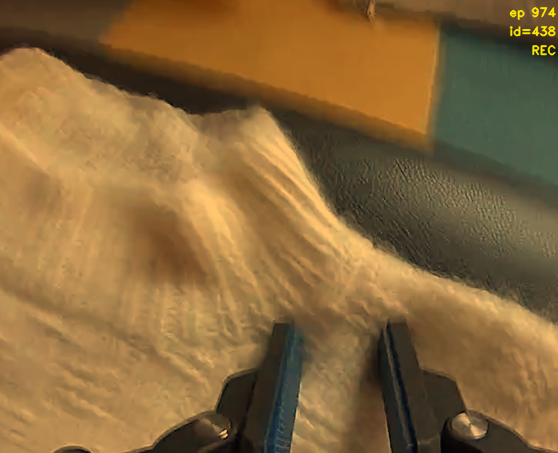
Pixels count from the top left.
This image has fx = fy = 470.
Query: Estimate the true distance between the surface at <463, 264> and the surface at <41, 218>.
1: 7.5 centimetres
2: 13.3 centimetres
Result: 2
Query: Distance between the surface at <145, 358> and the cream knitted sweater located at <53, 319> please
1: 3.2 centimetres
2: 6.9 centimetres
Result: 1
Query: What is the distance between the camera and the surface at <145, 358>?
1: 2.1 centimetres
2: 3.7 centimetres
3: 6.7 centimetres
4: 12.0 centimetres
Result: 4
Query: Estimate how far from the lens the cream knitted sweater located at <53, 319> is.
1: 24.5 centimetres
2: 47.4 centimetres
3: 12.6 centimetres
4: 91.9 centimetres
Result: 3
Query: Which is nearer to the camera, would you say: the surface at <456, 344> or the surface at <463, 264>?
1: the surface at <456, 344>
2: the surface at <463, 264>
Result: 1
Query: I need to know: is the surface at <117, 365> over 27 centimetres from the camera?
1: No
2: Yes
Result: 1
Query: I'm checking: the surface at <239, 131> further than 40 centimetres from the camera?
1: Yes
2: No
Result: 2
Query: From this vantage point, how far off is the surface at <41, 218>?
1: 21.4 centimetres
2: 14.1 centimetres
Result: 2
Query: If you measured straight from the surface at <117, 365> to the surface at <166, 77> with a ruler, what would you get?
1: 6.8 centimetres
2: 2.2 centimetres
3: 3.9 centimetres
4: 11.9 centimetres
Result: 4
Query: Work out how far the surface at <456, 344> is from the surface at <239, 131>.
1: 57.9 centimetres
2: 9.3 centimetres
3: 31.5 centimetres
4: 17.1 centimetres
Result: 2
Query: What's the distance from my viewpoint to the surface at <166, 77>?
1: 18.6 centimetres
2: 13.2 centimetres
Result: 1
